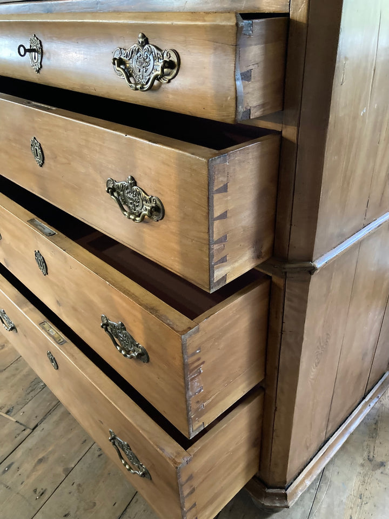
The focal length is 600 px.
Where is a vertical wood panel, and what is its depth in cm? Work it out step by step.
Location: (320, 357)
Edge pixels: (289, 480), (340, 257)
Size in pixels = √((340 - 289)² + (480 - 257)²) = 229 px
True size ≈ 43.0 cm
Depth = focal length · true size / size in pixels = 600 · 43.0 / 229 = 112.7 cm
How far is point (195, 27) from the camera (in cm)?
74.6
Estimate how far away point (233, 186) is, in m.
0.817
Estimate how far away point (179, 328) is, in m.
0.885
